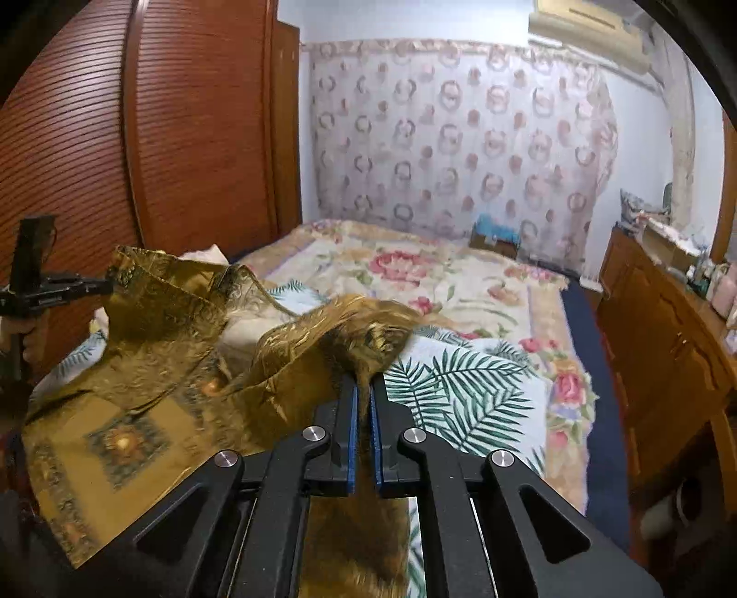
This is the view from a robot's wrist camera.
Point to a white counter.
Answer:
white counter not found
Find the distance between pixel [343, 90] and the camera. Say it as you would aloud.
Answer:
one hundred seventy-two centimetres
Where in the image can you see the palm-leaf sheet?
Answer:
[465, 391]
